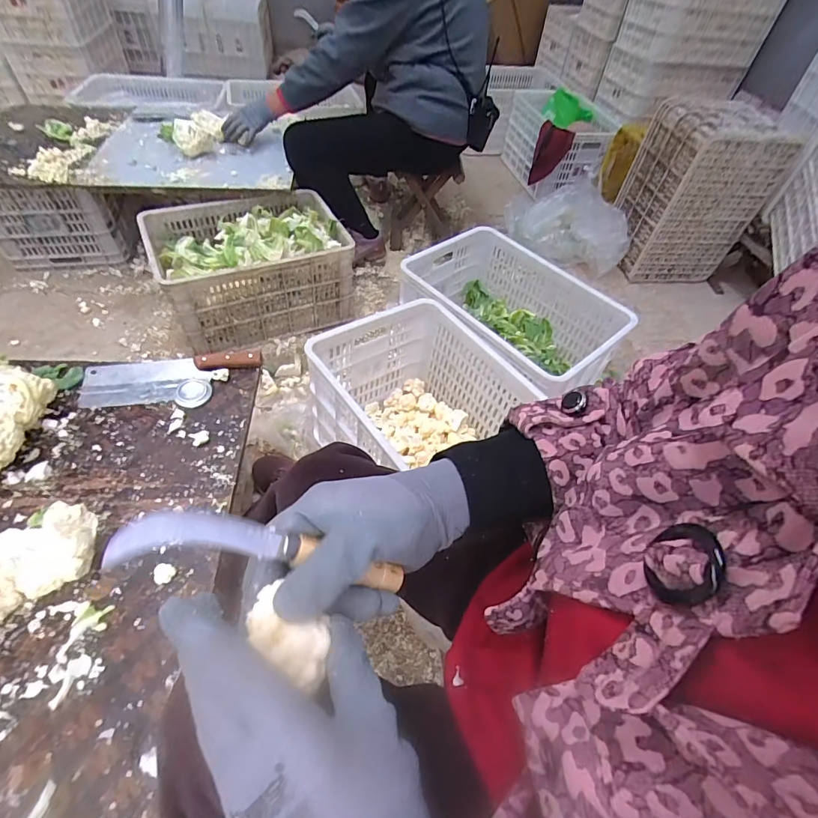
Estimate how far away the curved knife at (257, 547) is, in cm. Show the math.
Edge pixels: (106, 545), (402, 568)
Actual size across the view ≈ 18.6 cm
Size in pixels = √((402 - 106)² + (568 - 545)²) = 297 px
Focal length ≈ 430 px
Distance from the camera = focal length · actual size / size in pixels = 430 · 18.6 / 297 = 26.9 cm
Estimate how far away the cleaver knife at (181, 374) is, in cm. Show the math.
Edge pixels: (81, 385), (261, 366)
Actual size across the view ≈ 33.8 cm
Size in pixels = √((261 - 81)² + (385 - 366)²) = 181 px
Distance from the camera = focal length · actual size / size in pixels = 430 · 33.8 / 181 = 80.3 cm
